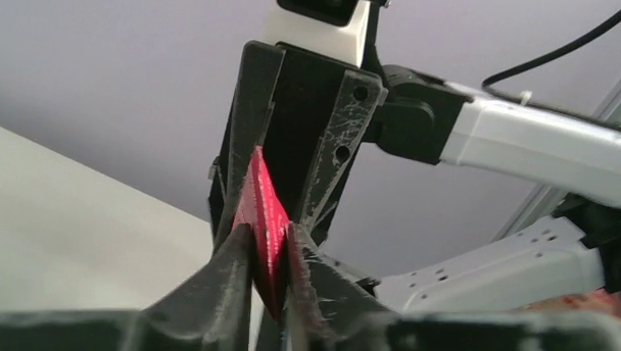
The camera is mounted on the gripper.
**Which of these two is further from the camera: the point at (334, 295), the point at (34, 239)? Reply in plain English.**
The point at (34, 239), it's more distant.

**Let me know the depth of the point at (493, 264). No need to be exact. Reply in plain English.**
It's 42 cm away.

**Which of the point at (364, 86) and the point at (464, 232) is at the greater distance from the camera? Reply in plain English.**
Looks like the point at (464, 232).

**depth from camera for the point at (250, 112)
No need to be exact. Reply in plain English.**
Its depth is about 22 cm.

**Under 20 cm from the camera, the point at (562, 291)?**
No.

